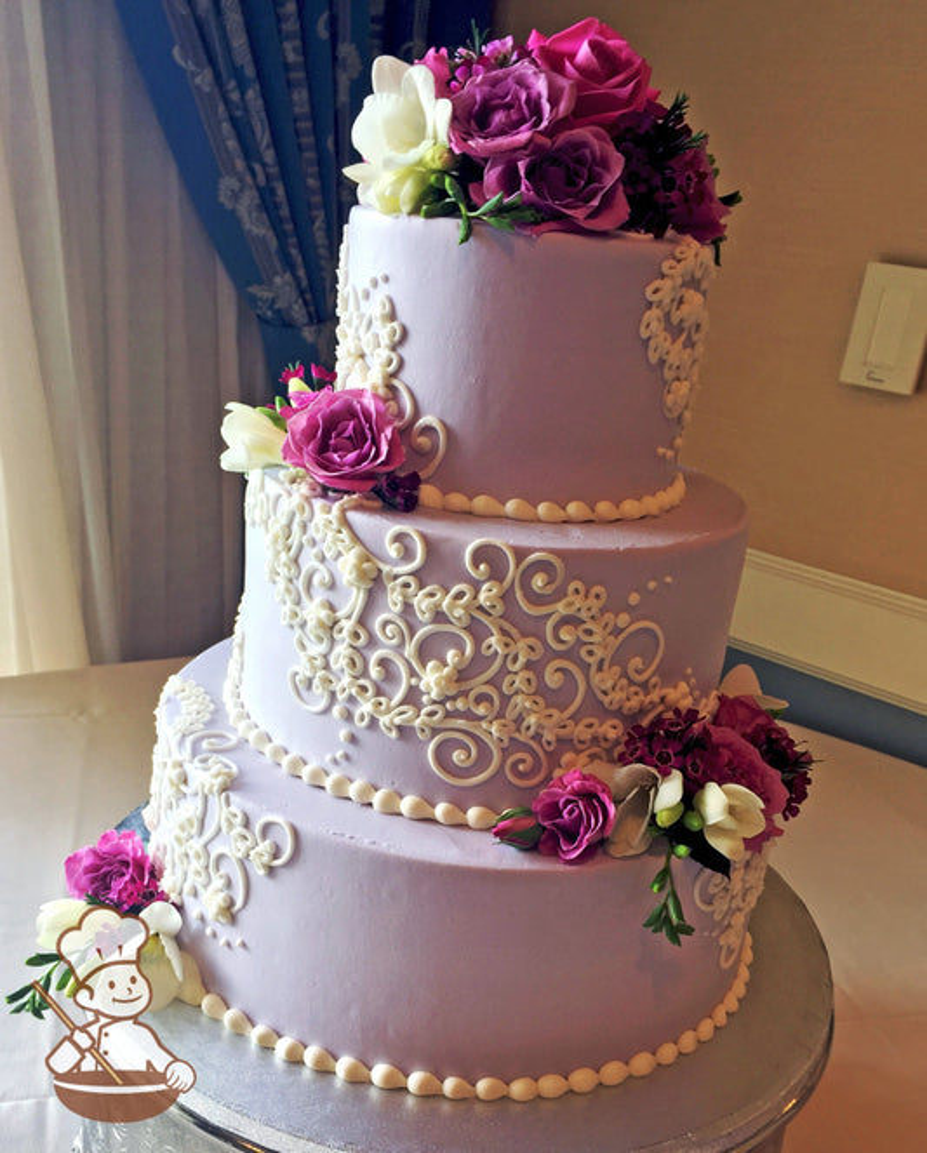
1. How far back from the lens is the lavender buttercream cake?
28.7 inches, roughly.
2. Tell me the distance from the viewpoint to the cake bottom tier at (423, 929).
Somewhere near 29.2 inches.
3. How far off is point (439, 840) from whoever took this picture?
29.2 inches, roughly.
